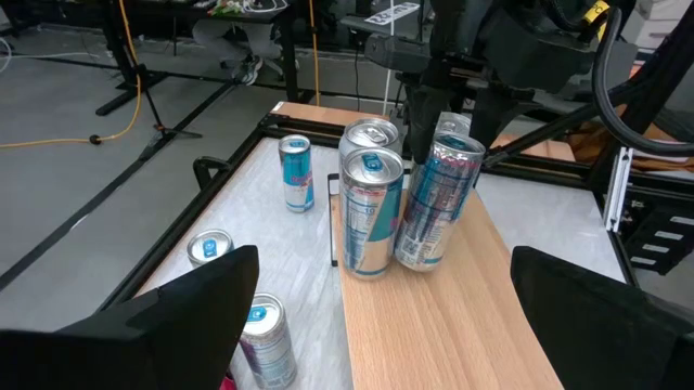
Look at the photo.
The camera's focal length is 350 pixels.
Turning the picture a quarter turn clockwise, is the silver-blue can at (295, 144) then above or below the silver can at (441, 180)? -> above
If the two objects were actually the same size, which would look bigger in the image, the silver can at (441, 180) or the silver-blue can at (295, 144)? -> the silver can
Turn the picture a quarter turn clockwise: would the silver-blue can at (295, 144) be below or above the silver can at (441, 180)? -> above
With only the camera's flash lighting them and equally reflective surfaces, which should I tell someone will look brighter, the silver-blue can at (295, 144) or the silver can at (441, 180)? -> the silver can
